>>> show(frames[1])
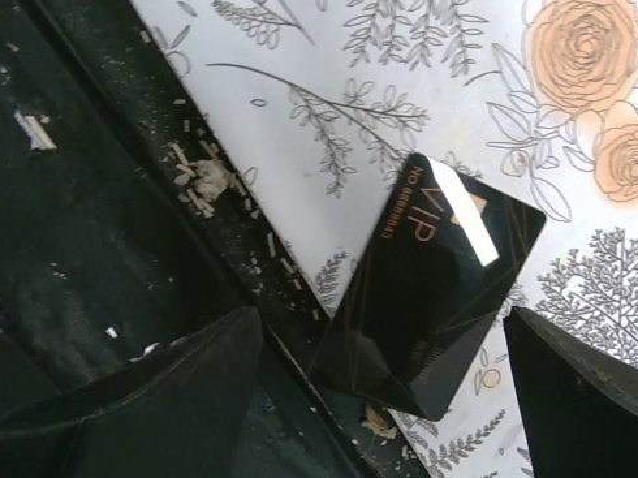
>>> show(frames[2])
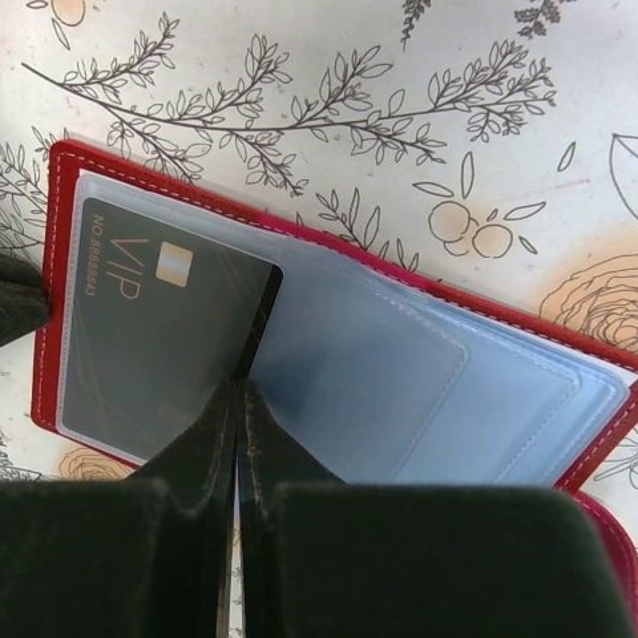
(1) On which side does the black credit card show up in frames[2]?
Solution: left
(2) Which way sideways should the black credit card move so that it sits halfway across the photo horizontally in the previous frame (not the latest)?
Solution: left
